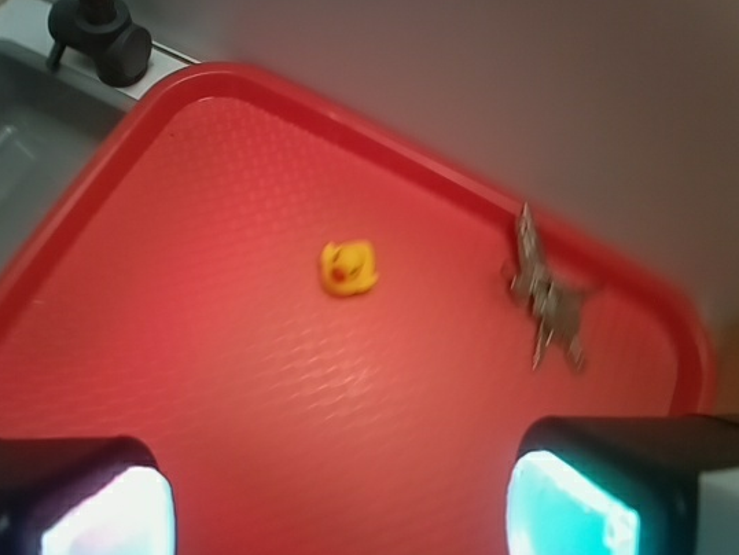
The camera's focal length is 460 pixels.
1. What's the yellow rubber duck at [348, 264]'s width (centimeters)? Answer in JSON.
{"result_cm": 3.1}
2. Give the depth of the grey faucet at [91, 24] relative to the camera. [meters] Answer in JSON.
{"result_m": 0.270}
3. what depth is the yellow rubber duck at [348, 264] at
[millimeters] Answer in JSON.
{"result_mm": 260}
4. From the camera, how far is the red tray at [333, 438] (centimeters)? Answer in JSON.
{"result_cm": 24.8}
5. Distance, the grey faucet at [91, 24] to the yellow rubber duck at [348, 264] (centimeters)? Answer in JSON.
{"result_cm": 22.2}
